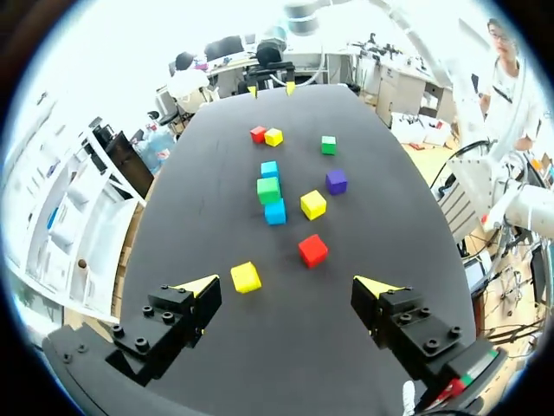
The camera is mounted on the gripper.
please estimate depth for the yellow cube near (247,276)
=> 0.229 meters.
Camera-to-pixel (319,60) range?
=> 2.066 meters.
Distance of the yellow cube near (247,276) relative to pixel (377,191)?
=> 0.279 meters.
